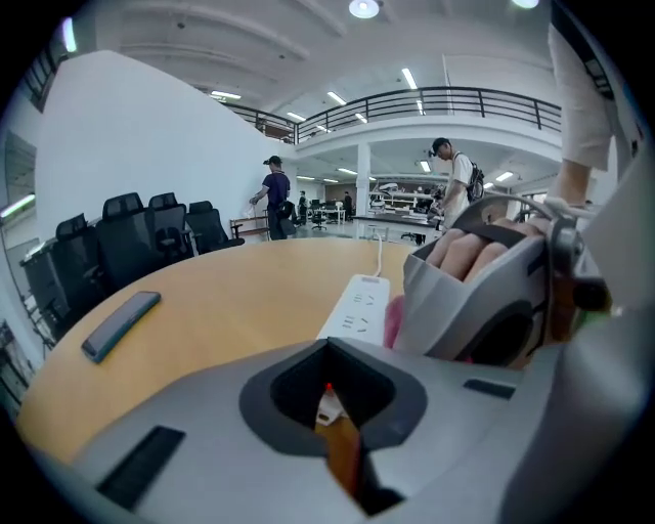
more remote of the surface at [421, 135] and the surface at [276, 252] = surface at [421, 135]
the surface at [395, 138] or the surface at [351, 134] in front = surface at [395, 138]
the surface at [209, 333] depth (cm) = 16
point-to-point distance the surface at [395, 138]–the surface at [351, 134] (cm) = 112
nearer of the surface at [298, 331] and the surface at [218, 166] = surface at [298, 331]
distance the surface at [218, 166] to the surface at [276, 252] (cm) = 267
